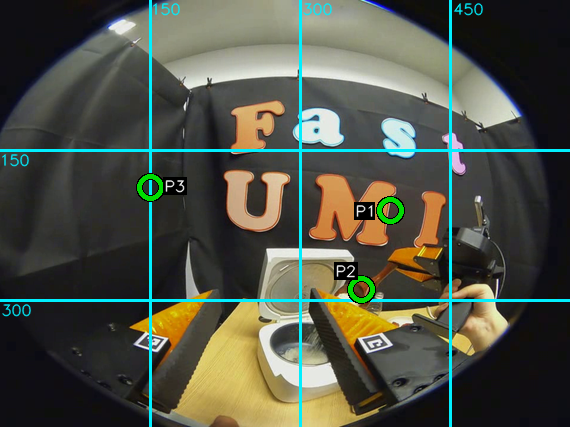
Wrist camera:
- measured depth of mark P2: 30.5 centimeters.
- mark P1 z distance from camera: 75.2 centimeters.
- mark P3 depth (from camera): 63.8 centimeters.
